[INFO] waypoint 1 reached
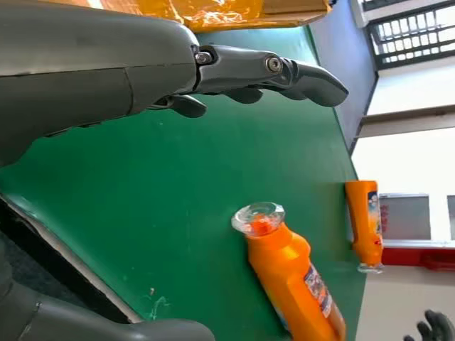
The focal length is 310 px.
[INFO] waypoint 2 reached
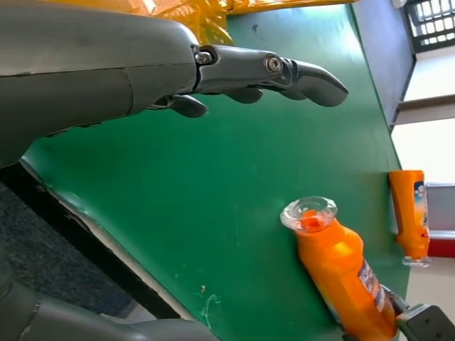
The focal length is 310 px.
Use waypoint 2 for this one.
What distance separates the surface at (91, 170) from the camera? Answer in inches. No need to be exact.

7 inches

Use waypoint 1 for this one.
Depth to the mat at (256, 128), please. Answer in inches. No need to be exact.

16 inches

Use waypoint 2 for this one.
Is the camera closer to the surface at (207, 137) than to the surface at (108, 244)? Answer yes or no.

No

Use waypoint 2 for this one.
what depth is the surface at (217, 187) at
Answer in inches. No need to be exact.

10 inches

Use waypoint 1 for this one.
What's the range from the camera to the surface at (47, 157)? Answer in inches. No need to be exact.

8 inches

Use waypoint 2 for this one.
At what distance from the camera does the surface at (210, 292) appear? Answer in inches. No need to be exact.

10 inches

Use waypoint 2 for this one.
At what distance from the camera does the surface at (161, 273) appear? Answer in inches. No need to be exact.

9 inches

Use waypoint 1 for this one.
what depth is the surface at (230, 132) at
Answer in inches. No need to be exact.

14 inches

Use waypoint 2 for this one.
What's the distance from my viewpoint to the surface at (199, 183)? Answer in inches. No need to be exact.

10 inches

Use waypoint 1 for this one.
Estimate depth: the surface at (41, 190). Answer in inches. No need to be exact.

8 inches

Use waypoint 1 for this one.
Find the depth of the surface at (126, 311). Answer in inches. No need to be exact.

9 inches

